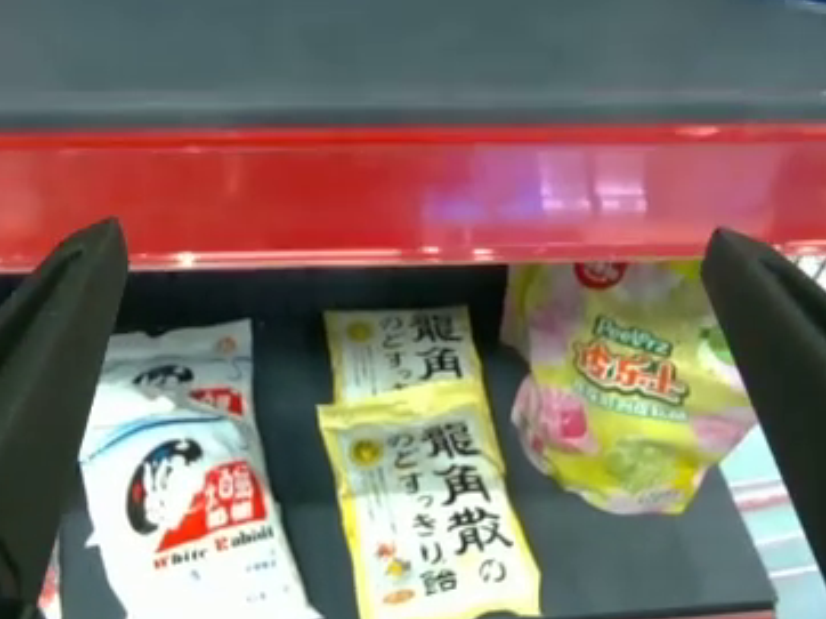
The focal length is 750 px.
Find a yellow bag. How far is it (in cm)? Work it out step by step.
Position in the image: (443, 563)
Edges: (345, 530), (508, 497)
Size in pixels = √((508 - 345)² + (530 - 497)²) = 166 px
Actual size ≈ 10.5 cm
Depth = focal length × actual size / size in pixels = 750 × 10.5 / 166 = 47.4 cm
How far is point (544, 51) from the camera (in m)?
0.21
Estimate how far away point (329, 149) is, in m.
0.19
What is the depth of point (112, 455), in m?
0.45
